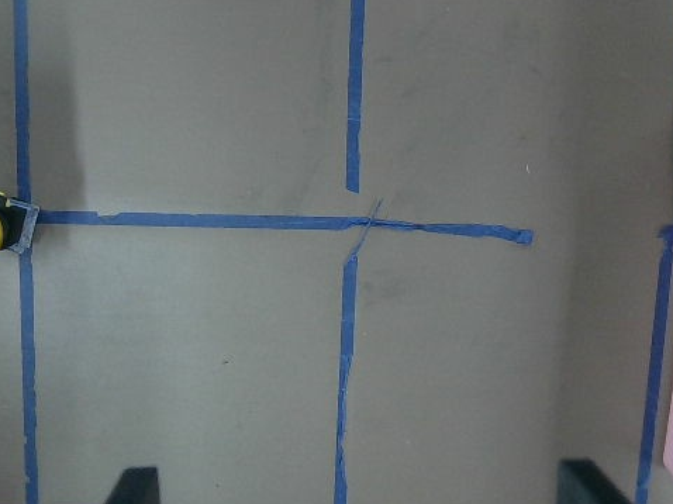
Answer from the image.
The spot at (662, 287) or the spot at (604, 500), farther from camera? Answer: spot at (662, 287)
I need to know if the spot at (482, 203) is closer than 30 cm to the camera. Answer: No.
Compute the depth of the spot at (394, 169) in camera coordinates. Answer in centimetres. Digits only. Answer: 47.9
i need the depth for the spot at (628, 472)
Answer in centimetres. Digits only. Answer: 52.0
